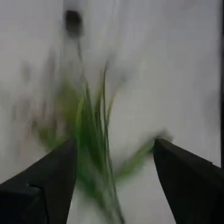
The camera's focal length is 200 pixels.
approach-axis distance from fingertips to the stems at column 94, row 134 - 203 mm.
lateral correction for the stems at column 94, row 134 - Left.
